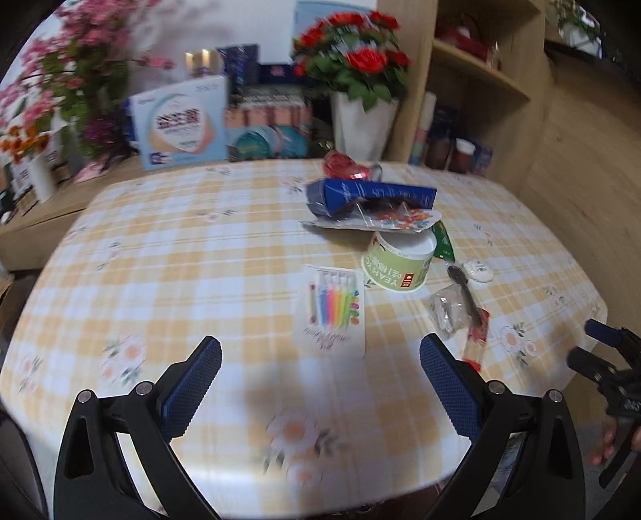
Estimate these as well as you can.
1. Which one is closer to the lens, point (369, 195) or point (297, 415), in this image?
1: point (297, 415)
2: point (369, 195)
1
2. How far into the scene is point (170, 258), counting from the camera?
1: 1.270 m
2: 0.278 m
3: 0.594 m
2
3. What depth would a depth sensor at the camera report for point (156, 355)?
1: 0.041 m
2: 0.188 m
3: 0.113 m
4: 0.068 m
2
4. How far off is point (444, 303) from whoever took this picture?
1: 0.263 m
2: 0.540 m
1
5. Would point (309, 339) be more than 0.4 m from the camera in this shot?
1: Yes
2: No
2
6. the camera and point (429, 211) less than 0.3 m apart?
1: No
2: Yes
2
